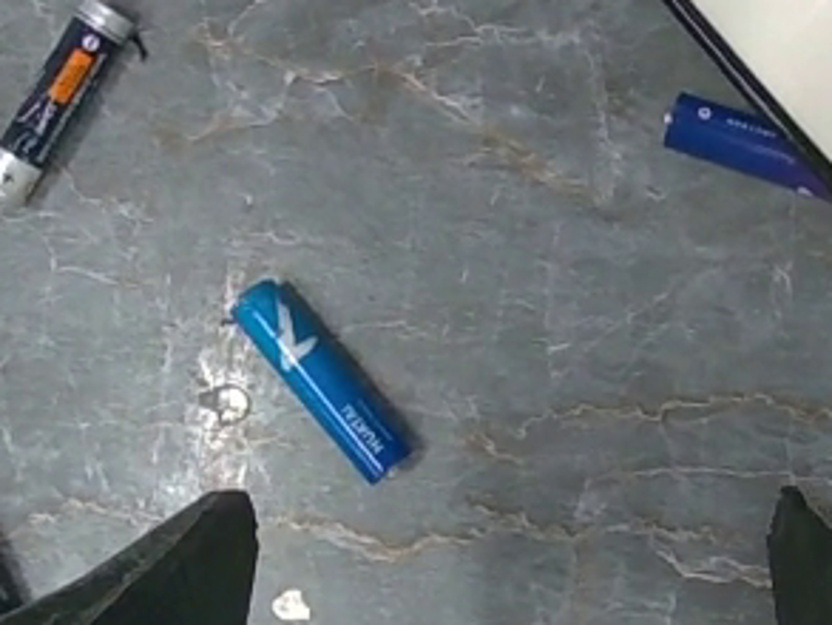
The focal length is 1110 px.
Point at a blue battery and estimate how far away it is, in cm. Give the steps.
Location: (279, 322)
Endpoints: (249, 287), (396, 465)
Span in the image = √((396 - 249)² + (465 - 287)²) = 231 px
Real span ≈ 4.2 cm
Depth = focal length × real span / span in the image = 1110 × 4.2 / 231 = 20.2 cm
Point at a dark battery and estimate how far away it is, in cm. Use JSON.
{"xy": [95, 32], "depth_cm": 20.5}
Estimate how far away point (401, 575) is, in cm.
21.2
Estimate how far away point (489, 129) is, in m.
0.208
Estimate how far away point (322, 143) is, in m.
0.211
